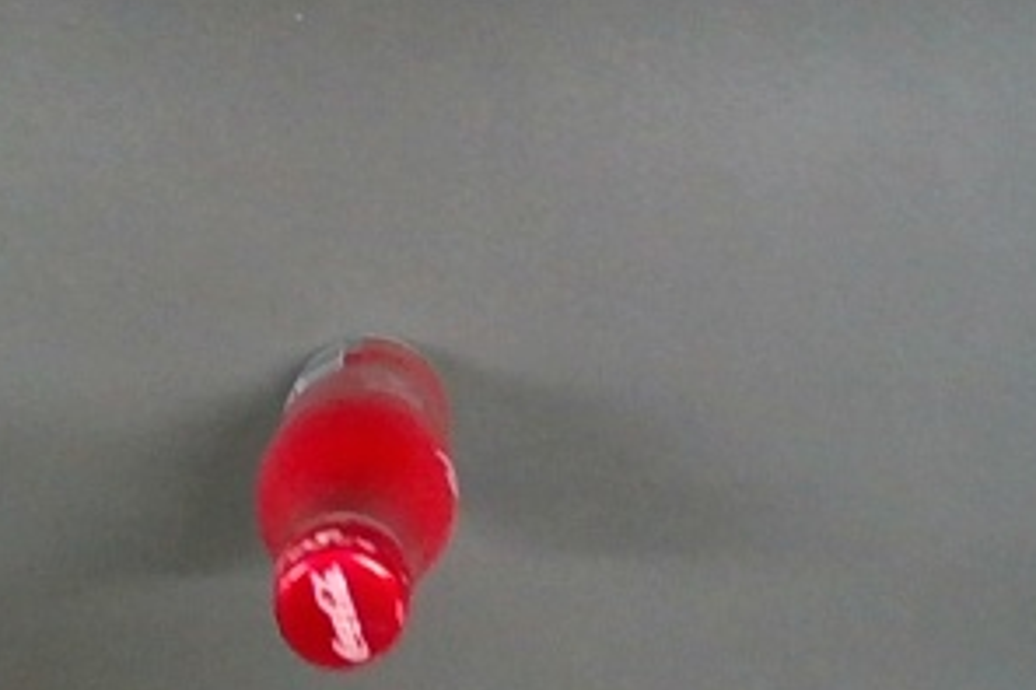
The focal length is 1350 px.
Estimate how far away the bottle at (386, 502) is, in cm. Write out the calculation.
Actual size ≈ 4.8 cm
Endpoints: (257, 502), (456, 502)
Size in the image = 456 − 257 = 199 px
Depth = focal length × actual size / size in the image = 1350 × 4.8 / 199 = 32.6 cm
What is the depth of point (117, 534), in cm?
45.6
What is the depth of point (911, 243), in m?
0.450
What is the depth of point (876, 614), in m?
0.468
